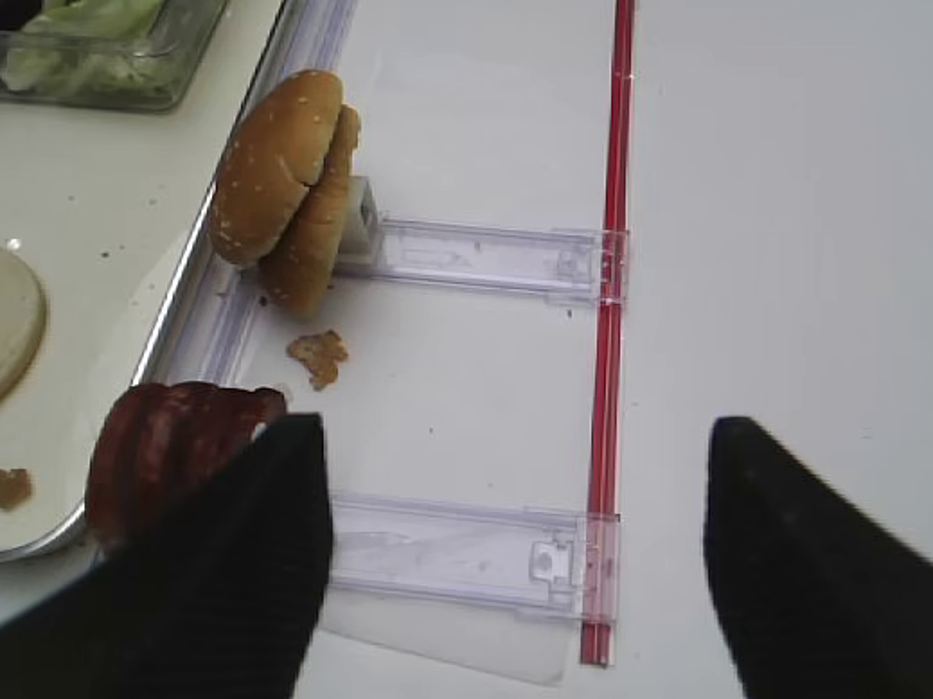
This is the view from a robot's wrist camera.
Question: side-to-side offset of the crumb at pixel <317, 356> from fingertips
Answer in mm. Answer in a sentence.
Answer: Relative to the jaws, the side-to-side position of the crumb at pixel <317, 356> is 84 millimeters to the left.

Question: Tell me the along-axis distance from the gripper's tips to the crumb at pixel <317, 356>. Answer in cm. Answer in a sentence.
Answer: The along-axis distance from the fingertips to the crumb at pixel <317, 356> works out to 23.0 centimeters.

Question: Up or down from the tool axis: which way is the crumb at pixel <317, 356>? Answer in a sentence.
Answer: In the end effector's frame, pointing straight at the crumb at pixel <317, 356> requires the gripper to move down.

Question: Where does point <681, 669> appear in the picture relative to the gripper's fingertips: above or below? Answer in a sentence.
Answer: In the picture, point <681, 669> is below the gripper's fingertips.

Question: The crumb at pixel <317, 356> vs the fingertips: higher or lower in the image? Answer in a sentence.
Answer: The crumb at pixel <317, 356> is higher in the image.

